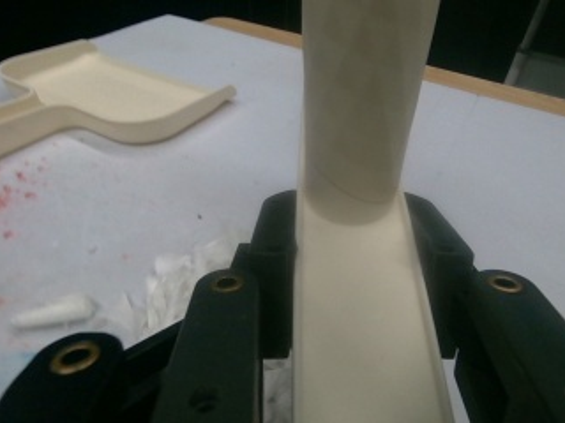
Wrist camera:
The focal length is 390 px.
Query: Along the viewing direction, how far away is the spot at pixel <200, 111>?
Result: roughly 11.6 inches
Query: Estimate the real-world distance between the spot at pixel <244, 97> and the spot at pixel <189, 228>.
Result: roughly 6.4 inches
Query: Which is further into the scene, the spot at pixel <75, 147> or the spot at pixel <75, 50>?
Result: the spot at pixel <75, 50>
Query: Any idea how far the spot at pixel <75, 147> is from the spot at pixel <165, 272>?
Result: roughly 5.5 inches
